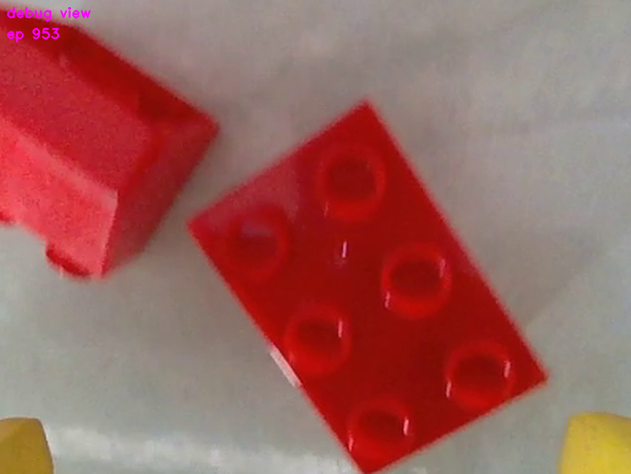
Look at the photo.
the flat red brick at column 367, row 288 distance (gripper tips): 3cm
